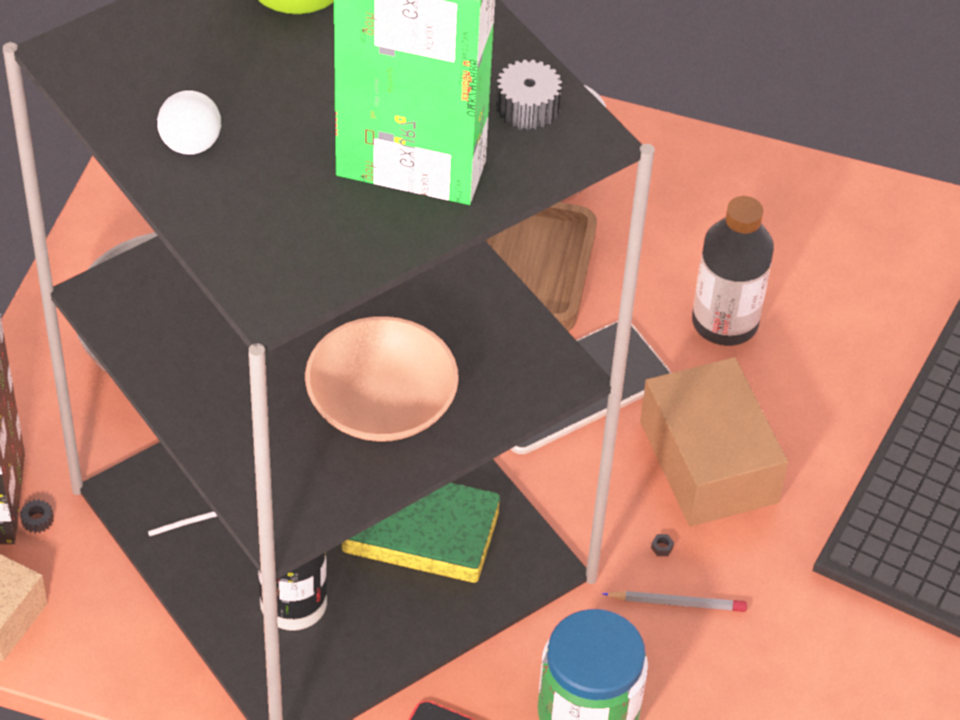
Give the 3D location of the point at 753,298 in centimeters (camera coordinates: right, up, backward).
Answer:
(23.1, 5.2, -215.4)

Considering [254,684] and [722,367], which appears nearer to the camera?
[254,684]

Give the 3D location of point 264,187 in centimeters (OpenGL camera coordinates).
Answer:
(-13.6, 10.9, -161.3)

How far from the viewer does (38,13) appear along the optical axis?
369.5cm

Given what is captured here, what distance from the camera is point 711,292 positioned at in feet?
7.066

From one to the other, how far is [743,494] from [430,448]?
368 millimetres

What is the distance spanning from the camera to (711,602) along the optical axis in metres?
2.027

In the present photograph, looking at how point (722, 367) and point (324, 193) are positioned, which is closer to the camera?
point (324, 193)

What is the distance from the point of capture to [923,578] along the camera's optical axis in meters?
2.042

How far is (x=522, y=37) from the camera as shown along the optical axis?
1.704 meters

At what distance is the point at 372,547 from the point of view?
2.027 m

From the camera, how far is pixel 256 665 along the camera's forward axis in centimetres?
197.7

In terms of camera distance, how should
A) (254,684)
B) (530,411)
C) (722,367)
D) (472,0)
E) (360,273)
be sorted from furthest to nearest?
(722,367) → (254,684) → (530,411) → (360,273) → (472,0)

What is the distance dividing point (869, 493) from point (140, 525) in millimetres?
595

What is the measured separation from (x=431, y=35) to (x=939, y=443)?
0.791 m

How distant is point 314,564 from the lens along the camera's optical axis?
76.29 inches

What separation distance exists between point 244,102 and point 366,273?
16.5 cm

